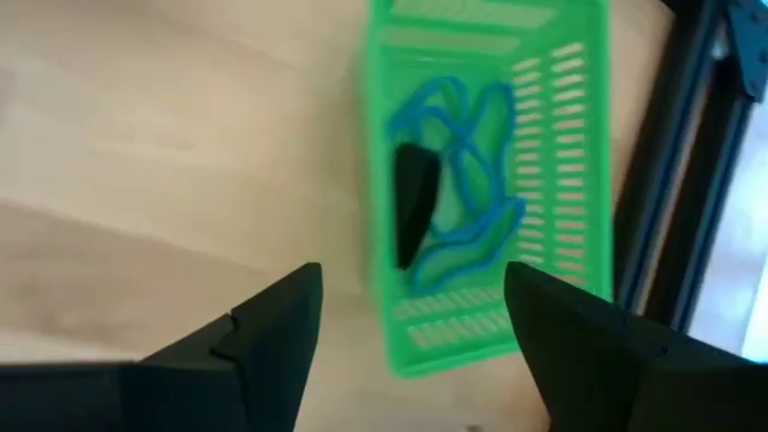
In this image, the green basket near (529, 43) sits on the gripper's right.
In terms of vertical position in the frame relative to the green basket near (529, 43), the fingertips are further down.
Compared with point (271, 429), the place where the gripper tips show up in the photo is higher.
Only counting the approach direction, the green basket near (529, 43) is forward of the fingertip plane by 4.6 inches.
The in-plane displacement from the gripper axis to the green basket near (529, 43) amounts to 2.5 inches right and 2.7 inches up.
